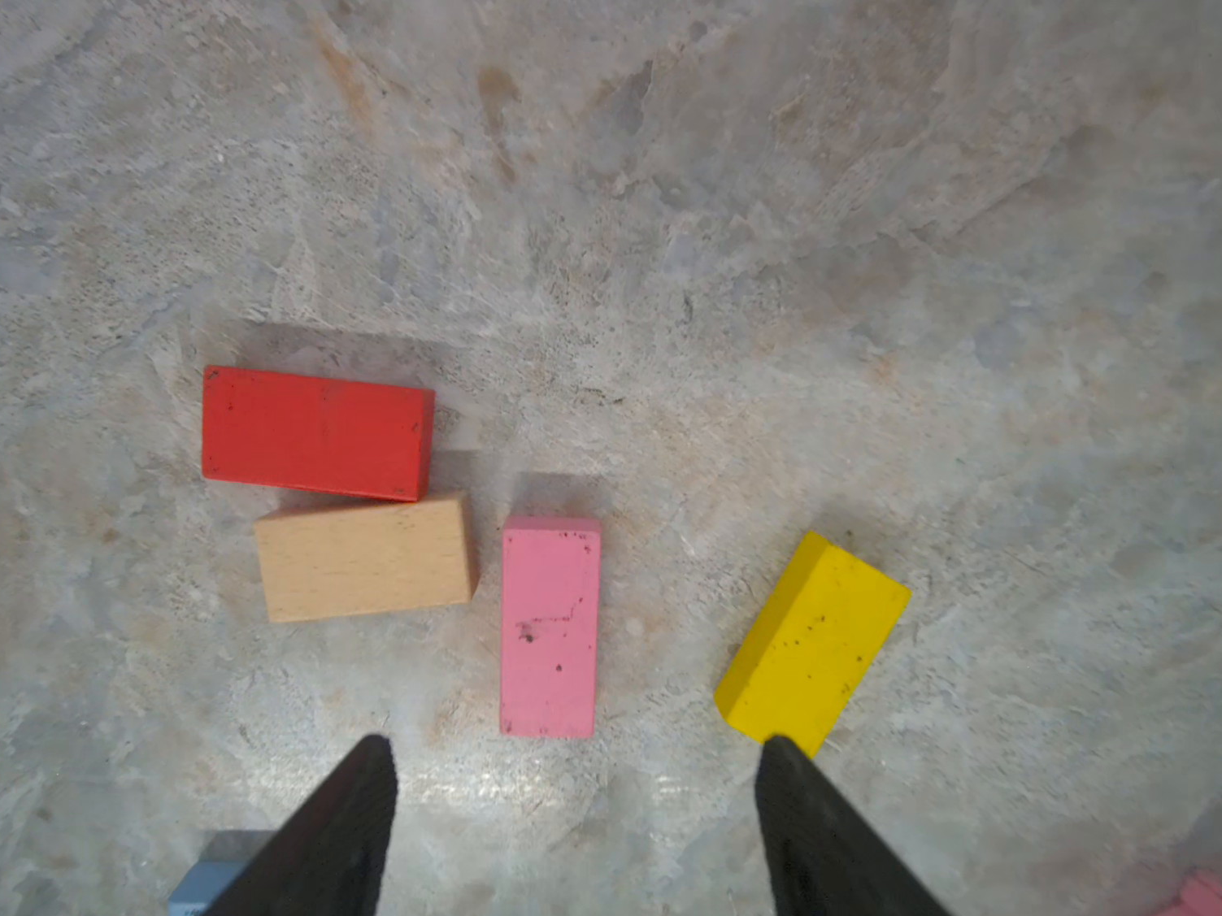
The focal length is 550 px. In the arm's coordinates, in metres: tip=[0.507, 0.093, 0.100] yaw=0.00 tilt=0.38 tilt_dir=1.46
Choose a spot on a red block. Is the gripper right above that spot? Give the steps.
Red block: pixel (298, 432)
Where the gripper would land: (575, 618)
Error right in the picture: about -0.078 m
Error up in the picture: about 0.051 m
Picture right, in the arm's axes = (cos(yaw), sin(yaw)) = (cos(0.00), sin(0.00)) = (1.000, 0.000)
Picture up, in the arm's axes = (-sin(yaw), cos(yaw)) = (0.000, 1.000)
Move = error right * picture right + error up * picture up = -0.078 * (1.000, 0.000) + 0.051 * (0.000, 1.000) = (-0.078, 0.051) m
Target = tip + move = (0.507, 0.093) + (-0.078, 0.051) = (0.429, 0.144) m
Length of the move = sqrt((-0.078)^2 + 0.051^2) = 0.093 m
Lined up (within 0.02 m)? 0.093 >= 0.02, so no
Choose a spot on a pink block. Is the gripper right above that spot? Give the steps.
Pink block: pixel (547, 548)
Where the gripper would land: (575, 618)
Error right in the picture: about -0.008 m
Error up in the picture: about 0.020 m
Picture right, in the arm's axes = (cos(yaw), sin(yaw)) = (cos(0.00), sin(0.00)) = (1.000, 0.000)
Picture up, in the arm's axes = (-sin(yaw), cos(yaw)) = (0.000, 1.000)
Move = error right * picture right + error up * picture up = -0.008 * (1.000, 0.000) + 0.020 * (0.000, 1.000) = (-0.008, 0.020) m
Target = tip + move = (0.507, 0.093) + (-0.008, 0.020) = (0.499, 0.113) m
Length of the move = sqrt((-0.008)^2 + 0.020^2) = 0.022 m
Lined up (within 0.02 m)? 0.022 >= 0.02, so no
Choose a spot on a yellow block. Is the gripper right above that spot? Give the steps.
Yellow block: pixel (829, 615)
Where the gripper would land: (575, 618)
Error right in the picture: about 0.076 m
Error up in the picture: about 0.000 m
Picture right, in the arm's axes = (cos(yaw), sin(yaw)) = (cos(0.00), sin(0.00)) = (1.000, 0.000)
Picture up, in the arm's axes = (-sin(yaw), cos(yaw)) = (0.000, 1.000)
Move = error right * picture right + error up * picture up = 0.076 * (1.000, 0.000) + 0.000 * (0.000, 1.000) = (0.076, 0.000) m
Target = tip + move = (0.507, 0.093) + (0.076, 0.000) = (0.583, 0.093) m
Length of the move = sqrt(0.076^2 + 0.000^2) = 0.076 m
Lined up (within 0.02 m)? 0.076 >= 0.02, so no
